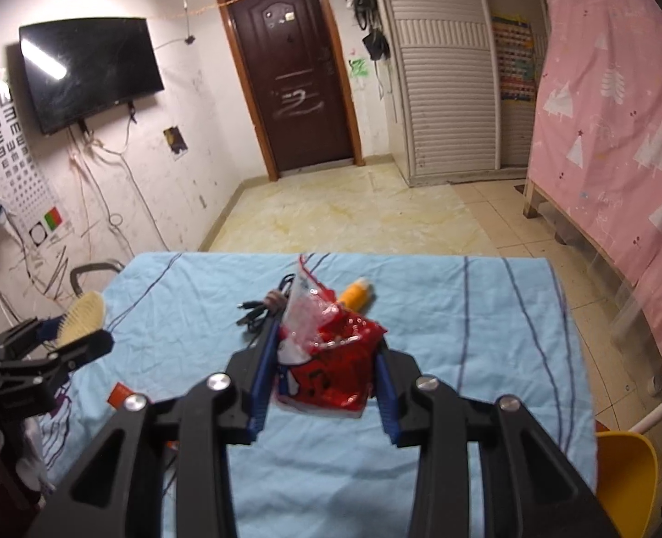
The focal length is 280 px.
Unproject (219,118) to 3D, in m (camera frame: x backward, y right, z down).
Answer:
(-2.141, -0.999, -1.351)

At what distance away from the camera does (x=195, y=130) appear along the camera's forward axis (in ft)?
5.772

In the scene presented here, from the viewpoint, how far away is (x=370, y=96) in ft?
6.763

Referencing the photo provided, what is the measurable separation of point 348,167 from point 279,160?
656 mm

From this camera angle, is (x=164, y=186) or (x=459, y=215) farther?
(x=459, y=215)

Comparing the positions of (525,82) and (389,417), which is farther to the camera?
(525,82)

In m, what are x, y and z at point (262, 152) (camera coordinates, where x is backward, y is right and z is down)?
(-2.384, -0.621, -1.065)

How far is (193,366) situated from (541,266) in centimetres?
34.2

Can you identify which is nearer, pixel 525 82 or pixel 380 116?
pixel 525 82

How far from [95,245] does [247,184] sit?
186.1 centimetres

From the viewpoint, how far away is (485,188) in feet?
5.872

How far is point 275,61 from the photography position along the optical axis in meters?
1.919

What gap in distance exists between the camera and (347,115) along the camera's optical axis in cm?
219.4

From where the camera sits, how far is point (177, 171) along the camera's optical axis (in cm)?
154.2

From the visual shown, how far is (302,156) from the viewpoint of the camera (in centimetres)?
248.4

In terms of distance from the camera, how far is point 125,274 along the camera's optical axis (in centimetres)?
35.9

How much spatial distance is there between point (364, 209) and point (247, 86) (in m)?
1.484
